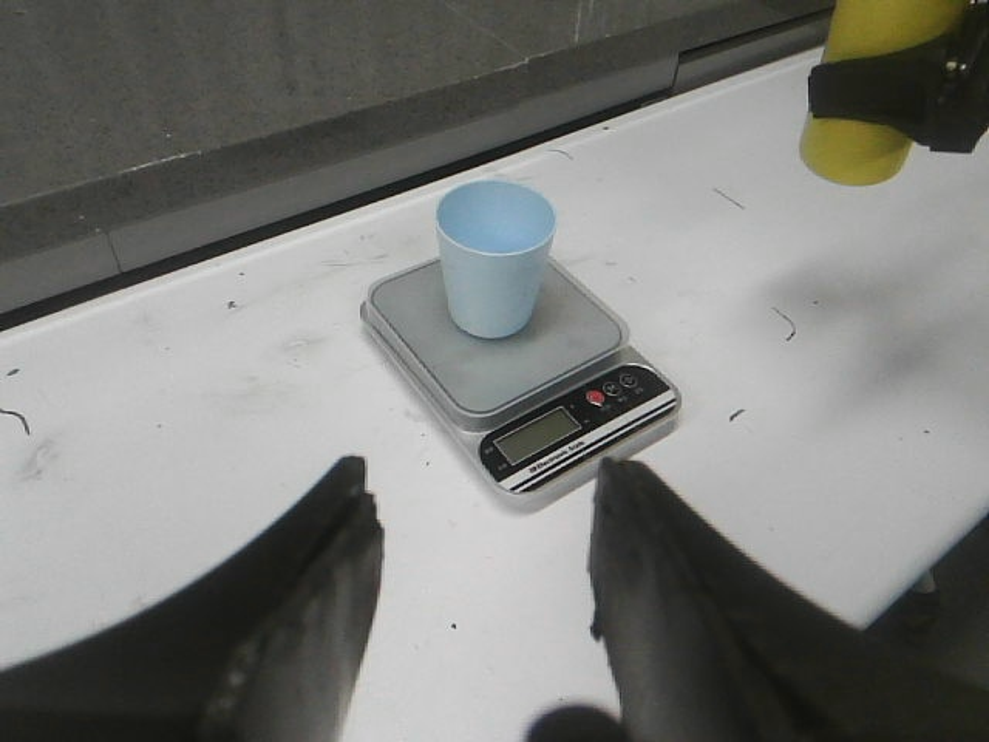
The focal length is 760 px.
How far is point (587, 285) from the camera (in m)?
0.607
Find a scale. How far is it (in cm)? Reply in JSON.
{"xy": [544, 401], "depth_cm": 48.3}
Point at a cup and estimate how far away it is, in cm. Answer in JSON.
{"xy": [496, 224], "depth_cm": 49.9}
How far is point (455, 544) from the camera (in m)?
0.435
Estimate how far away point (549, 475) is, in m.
0.448
